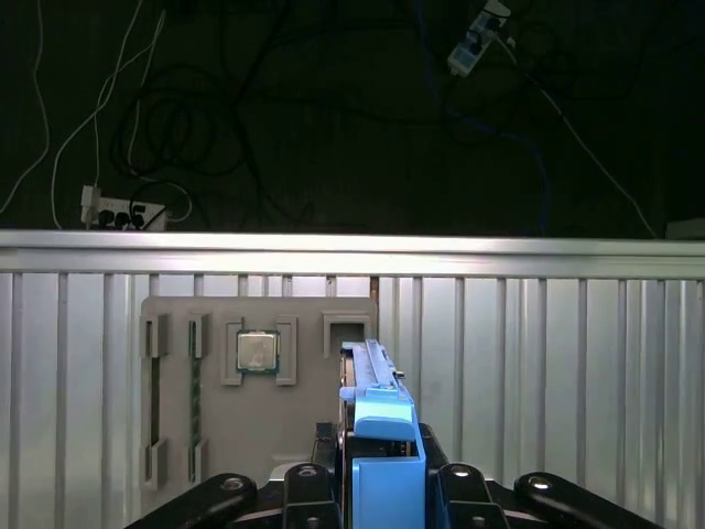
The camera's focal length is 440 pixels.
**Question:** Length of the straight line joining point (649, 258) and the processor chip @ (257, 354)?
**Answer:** About 376 mm

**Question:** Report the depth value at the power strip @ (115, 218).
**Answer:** About 1184 mm

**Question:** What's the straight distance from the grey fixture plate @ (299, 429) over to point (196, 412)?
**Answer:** About 90 mm

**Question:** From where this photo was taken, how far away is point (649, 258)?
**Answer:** About 412 mm

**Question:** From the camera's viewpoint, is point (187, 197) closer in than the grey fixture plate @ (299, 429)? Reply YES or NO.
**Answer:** NO

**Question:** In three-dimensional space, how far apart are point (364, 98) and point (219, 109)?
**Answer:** About 402 mm

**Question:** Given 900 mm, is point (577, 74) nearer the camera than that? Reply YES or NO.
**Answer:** NO

